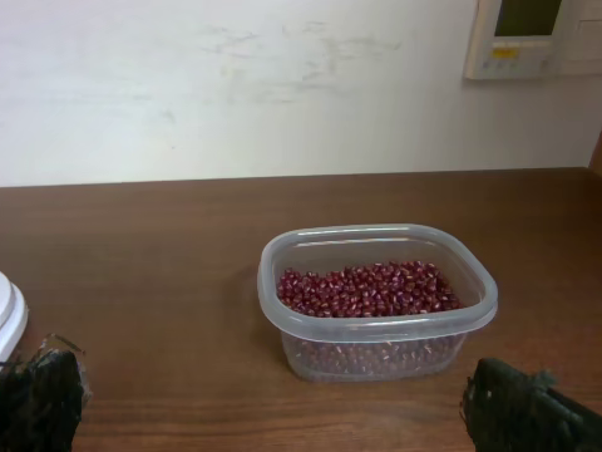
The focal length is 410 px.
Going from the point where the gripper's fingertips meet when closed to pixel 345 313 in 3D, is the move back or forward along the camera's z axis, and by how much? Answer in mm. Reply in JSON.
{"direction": "forward", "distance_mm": 205}

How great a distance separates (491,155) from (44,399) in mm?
691

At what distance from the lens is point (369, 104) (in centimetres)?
59.1

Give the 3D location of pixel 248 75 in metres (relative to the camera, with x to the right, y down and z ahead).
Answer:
(-0.071, -0.204, 0.550)

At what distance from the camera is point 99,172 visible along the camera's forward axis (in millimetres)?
588

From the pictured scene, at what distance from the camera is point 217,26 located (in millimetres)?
515

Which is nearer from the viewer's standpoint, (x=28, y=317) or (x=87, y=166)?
(x=28, y=317)

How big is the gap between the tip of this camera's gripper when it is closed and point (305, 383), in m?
0.219

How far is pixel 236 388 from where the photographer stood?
0.291 metres

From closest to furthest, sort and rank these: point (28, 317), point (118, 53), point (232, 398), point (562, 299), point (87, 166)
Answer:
point (232, 398), point (28, 317), point (562, 299), point (118, 53), point (87, 166)

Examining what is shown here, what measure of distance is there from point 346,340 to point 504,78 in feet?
1.699

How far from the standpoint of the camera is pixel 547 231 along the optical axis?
501mm

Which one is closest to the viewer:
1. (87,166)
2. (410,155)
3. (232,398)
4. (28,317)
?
(232,398)

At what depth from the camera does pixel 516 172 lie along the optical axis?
0.664 meters

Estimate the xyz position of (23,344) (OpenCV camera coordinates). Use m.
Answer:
(-0.228, 0.097, 0.319)

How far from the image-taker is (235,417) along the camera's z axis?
271mm

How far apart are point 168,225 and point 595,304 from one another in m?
0.452

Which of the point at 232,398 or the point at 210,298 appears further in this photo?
the point at 210,298

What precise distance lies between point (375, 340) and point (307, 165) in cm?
40.9

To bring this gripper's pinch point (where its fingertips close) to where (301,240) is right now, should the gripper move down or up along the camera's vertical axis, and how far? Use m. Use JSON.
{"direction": "up", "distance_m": 0.023}

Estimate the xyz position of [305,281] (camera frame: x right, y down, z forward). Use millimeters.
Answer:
(3, 46, 336)

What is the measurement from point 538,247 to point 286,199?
308mm

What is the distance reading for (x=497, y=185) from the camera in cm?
61.8

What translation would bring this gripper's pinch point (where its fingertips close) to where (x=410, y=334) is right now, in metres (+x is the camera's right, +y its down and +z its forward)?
(0.072, 0.032, 0.159)

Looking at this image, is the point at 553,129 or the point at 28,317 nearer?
the point at 28,317

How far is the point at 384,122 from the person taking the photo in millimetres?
607

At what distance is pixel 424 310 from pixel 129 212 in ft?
1.272
